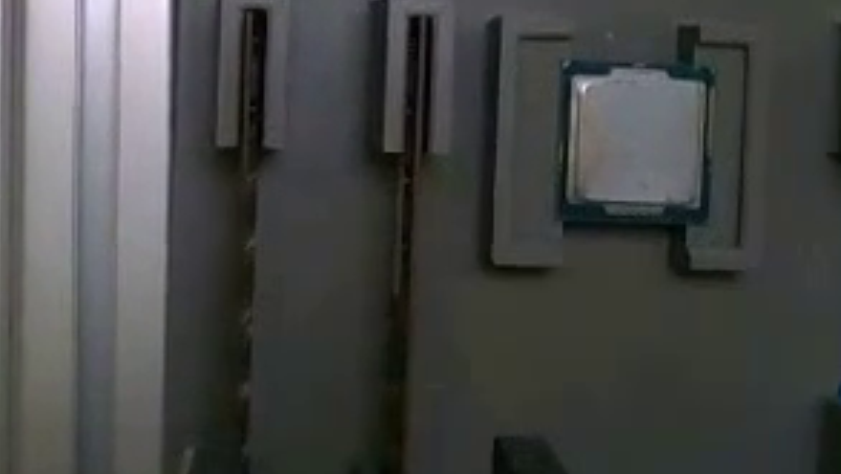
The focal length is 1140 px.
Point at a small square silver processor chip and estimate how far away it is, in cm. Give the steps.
Position in the image: (635, 162)
Opposite edges: (637, 67), (637, 222)
Apparent span = 222 - 67 = 155 px
True span ≈ 3.6 cm
Depth = focal length · true span / apparent span = 1140 · 3.6 / 155 = 26.5 cm
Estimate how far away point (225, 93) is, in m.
0.240
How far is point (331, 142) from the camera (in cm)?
26.5
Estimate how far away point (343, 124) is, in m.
0.265
